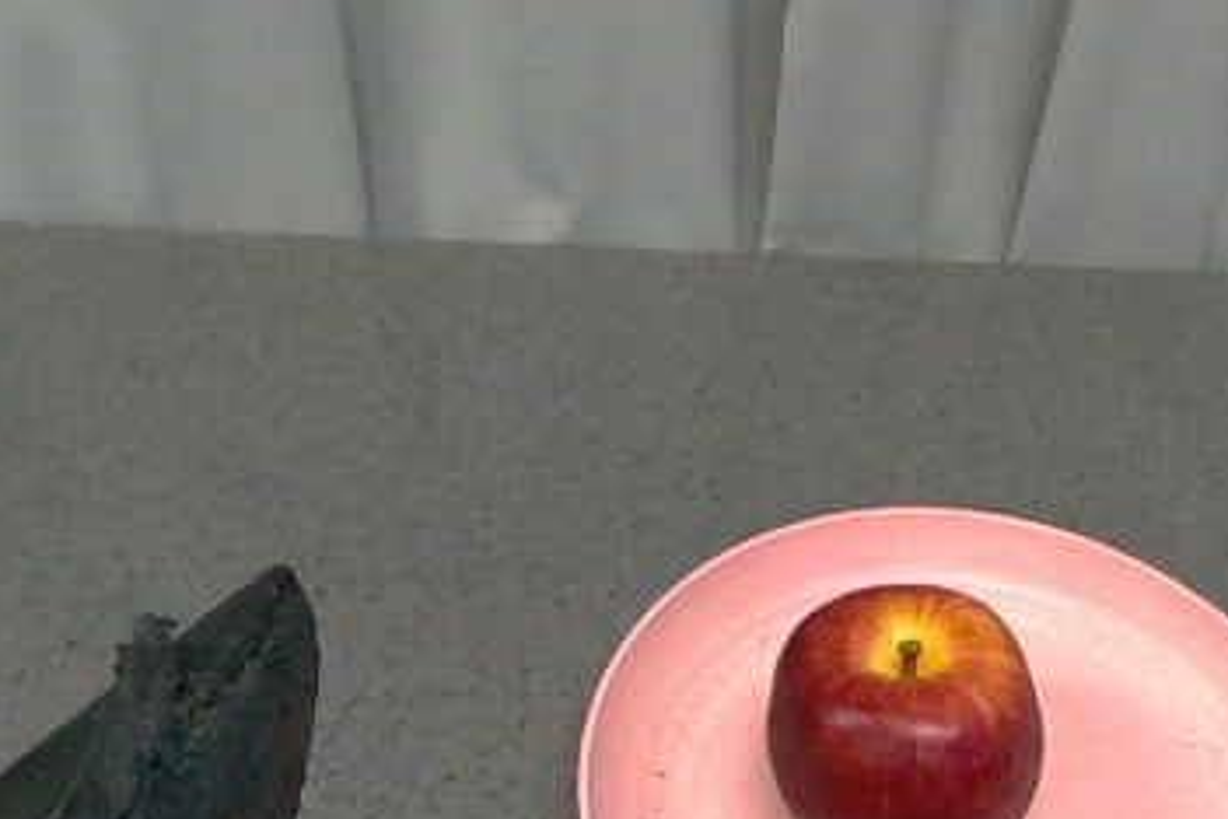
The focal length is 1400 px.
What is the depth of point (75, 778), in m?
0.074
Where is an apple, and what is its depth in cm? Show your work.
Position in the image: (900, 719)
Edges: (767, 742), (1040, 742)
Size in the image = 1040 − 767 = 273 px
Real size ≈ 7.4 cm
Distance = focal length × real size ÷ size in the image = 1400 × 7.4 ÷ 273 = 37.9 cm
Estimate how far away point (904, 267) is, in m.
0.719
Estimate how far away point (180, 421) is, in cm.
58.1
